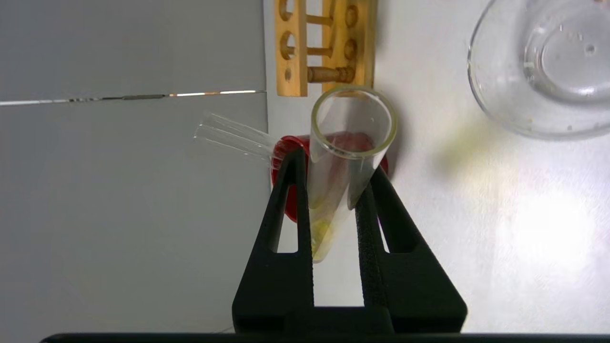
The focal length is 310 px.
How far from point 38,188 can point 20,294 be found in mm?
135

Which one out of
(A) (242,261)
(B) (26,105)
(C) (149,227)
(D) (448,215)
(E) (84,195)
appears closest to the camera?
(D) (448,215)

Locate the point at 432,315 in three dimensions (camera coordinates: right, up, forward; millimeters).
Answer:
(28, -31, 65)

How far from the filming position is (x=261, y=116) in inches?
18.98

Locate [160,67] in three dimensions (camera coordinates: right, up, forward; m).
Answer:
(-0.180, 0.130, 0.389)

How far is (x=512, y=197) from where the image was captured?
0.212 m

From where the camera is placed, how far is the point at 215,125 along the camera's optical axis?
1.466 ft

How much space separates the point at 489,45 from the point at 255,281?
0.729 feet

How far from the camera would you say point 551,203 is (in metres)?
0.194

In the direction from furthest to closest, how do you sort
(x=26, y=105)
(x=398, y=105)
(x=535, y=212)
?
(x=26, y=105) > (x=398, y=105) > (x=535, y=212)

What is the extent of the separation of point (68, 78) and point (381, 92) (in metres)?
0.345

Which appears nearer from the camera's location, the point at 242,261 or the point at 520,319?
the point at 520,319

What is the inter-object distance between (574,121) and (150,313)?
544mm

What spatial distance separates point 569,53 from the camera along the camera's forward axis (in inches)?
6.85

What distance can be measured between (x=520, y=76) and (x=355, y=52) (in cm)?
14.4

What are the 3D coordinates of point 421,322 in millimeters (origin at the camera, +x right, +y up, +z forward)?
(26, -33, 65)

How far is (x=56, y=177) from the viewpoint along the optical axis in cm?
36.0

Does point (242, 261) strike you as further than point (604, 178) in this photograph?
Yes

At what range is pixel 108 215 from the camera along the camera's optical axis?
40.0 centimetres

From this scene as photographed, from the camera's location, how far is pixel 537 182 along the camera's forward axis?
0.198m

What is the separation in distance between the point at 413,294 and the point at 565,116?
177 mm

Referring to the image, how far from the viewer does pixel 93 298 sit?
16.34 inches

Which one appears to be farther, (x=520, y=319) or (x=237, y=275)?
(x=237, y=275)
